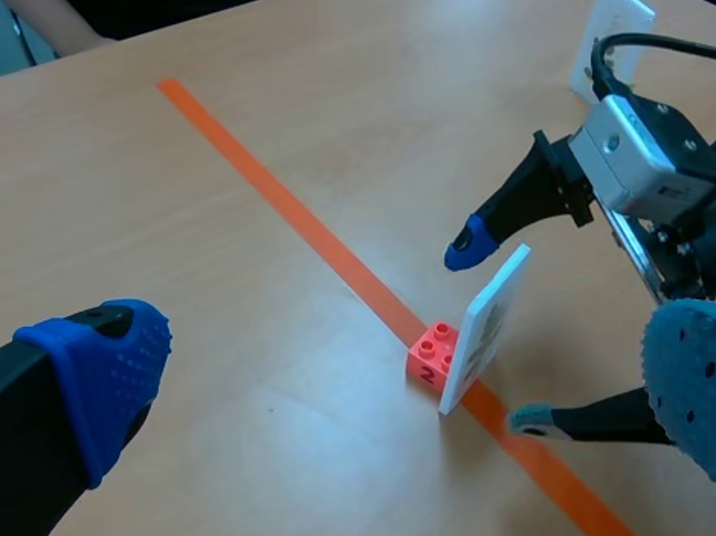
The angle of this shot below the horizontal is 49 deg.
